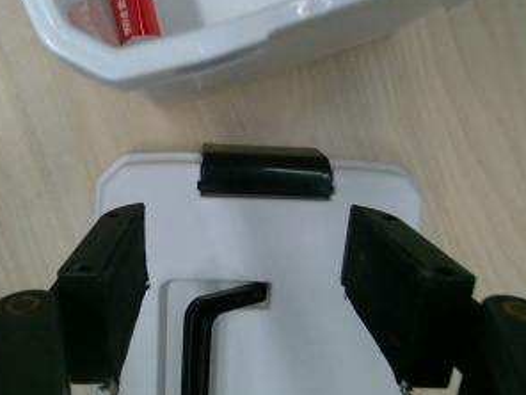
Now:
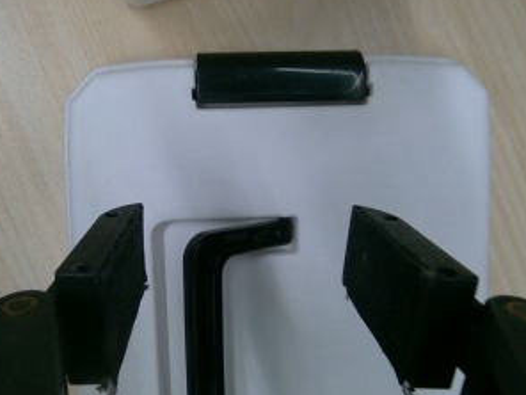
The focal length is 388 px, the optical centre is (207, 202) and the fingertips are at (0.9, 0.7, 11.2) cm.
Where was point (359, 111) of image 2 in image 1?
[325, 205]
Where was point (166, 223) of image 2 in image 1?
[170, 281]
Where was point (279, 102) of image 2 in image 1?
[264, 194]
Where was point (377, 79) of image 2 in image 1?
[339, 181]
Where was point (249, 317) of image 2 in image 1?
[231, 358]
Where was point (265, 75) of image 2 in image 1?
[255, 173]
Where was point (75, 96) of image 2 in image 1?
[106, 179]
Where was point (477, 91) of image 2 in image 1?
[413, 197]
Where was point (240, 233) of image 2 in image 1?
[228, 296]
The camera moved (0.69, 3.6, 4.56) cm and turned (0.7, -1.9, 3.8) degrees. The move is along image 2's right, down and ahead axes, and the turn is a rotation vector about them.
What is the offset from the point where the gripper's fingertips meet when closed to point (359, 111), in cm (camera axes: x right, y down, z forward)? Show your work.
In image 1: (325, 205)
Lens distortion: small
Corrected for the turn = (325, 205) rotated by (-0.7, 1.9, -3.8) degrees = (339, 201)
Shift in y = 201 - 111 = 90 px
Pixels from centre = 201 - 202 = -1 px
Depth = (focal length * move down - pixels from centre * move ahead) / shift = (388 * 3.6 - (-1) * 4.56) / 90 = (1396.8 - (-4.56)) / 90 = 1401.36 / 90 = 15.6 cm
Right of the camera = (x - centre x) * depth / focal length = (359 - 207) * 15.6 / 388 = 6.1 cm
Down from the camera = (y - centre y) * depth / focal length = (111 - 202) * 15.6 / 388 = -3.7 cm
From the fingertips = (right, down, depth) - fingertips = (6.1, -3.7, 15.6) - (0.9, 0.7, 11.2) = (5.2, -4.4, 4.4) cm
If I closed now, would that point be between the fingertips? no
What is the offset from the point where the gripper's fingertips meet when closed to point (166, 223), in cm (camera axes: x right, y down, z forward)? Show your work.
In image 1: (170, 281)
Lens distortion: small
Corrected for the turn = (170, 281) rotated by (-0.7, 1.9, -3.8) degrees = (188, 288)
Shift in y = 288 - 223 = 65 px
Pixels from centre = 288 - 202 = 86 px
Depth = (focal length * move down - pixels from centre * move ahead) / shift = (388 * 3.6 - 86 * 4.56) / 65 = (1396.8 - 392.16) / 65 = 1004.64 / 65 = 15.5 cm
Right of the camera = (x - centre x) * depth / focal length = (166 - 207) * 15.5 / 388 = -1.6 cm
Down from the camera = (y - centre y) * depth / focal length = (223 - 202) * 15.5 / 388 = 0.8 cm
From the fingertips = (right, down, depth) - fingertips = (-1.6, 0.8, 15.5) - (0.9, 0.7, 11.2) = (-2.5, 0.1, 4.3) cm
If I closed now, would that point be between the fingertips? no
